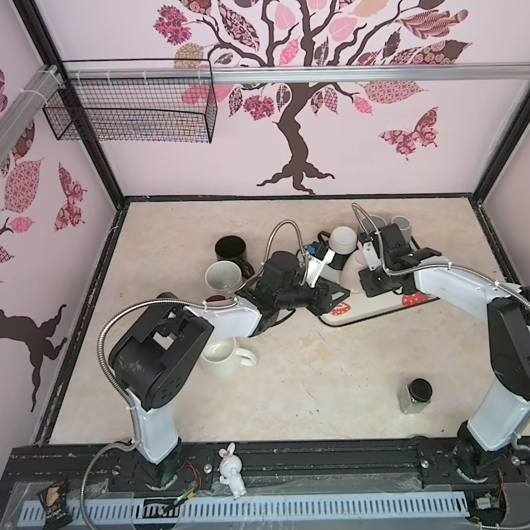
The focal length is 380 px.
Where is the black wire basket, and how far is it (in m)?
(113, 100), 0.962 m
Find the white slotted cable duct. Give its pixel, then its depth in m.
(446, 504), 0.721 m
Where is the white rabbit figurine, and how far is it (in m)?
(231, 463), 0.736 m
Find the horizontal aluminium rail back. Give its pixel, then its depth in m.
(285, 73), 0.945 m
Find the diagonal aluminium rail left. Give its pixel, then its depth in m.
(47, 82), 0.845 m
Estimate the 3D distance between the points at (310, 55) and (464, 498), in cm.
100.3
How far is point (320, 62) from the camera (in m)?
0.95
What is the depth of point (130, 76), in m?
0.92
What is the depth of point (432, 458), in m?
0.76
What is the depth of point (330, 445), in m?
0.78
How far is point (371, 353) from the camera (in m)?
0.91
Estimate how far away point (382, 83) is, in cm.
100.2
